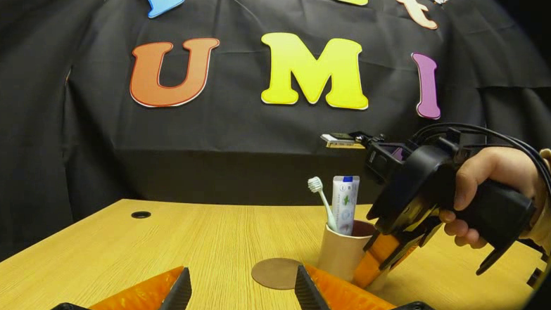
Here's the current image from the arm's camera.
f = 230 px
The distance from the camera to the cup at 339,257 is 24.6 centimeters.
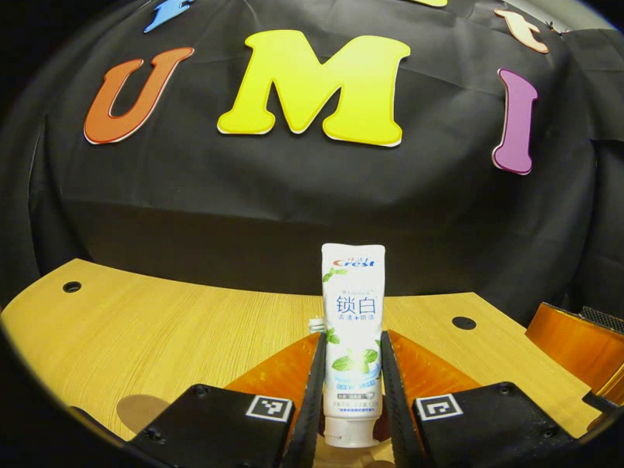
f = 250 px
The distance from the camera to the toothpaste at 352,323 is 11.4 centimeters.
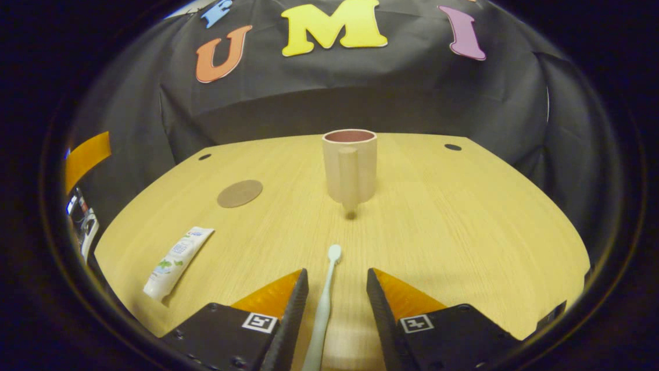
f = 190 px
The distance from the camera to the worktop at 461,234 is 17.7 centimeters.
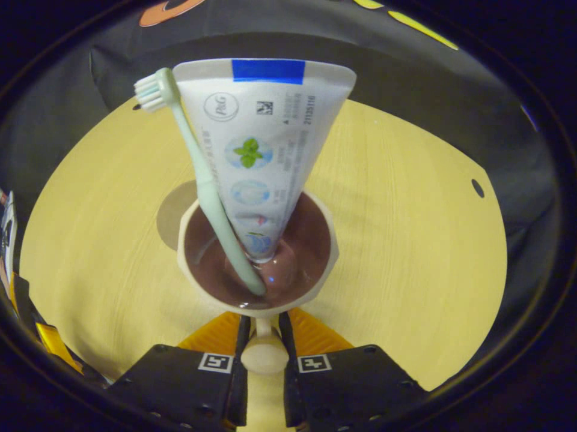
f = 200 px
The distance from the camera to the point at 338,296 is 17.0 centimeters.
